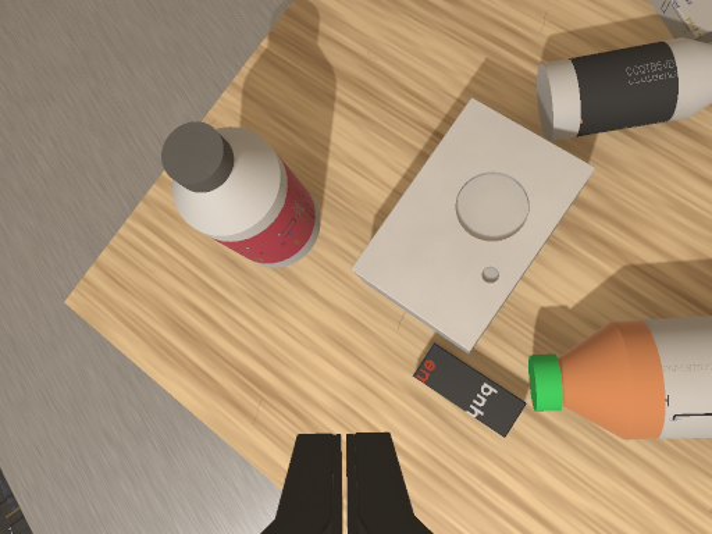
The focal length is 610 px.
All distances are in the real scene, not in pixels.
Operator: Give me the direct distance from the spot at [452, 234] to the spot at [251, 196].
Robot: Approximately 11.1 centimeters
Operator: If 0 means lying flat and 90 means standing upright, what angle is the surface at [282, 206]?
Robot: Approximately 90°
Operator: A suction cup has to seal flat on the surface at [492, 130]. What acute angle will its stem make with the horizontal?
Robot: Approximately 90°
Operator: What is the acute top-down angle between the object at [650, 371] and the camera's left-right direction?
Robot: Approximately 2°
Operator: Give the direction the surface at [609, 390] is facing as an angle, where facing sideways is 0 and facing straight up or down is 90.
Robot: Approximately 56°
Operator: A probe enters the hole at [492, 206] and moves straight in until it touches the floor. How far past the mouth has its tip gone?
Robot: Approximately 0.4 centimeters
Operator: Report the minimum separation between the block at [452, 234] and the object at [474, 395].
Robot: Approximately 0.6 centimeters
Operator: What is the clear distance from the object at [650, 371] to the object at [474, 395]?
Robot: Approximately 0.6 centimeters
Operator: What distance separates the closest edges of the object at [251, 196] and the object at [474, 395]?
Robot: Approximately 10.0 centimeters
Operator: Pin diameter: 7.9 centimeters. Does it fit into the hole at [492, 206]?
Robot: Nope
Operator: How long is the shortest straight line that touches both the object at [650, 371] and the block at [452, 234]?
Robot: Approximately 2.7 centimeters
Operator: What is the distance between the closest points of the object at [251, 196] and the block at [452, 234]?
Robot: Approximately 4.1 centimeters
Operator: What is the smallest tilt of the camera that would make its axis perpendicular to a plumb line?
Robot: Approximately 76°
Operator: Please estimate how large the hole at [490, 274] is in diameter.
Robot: Approximately 0.9 centimeters
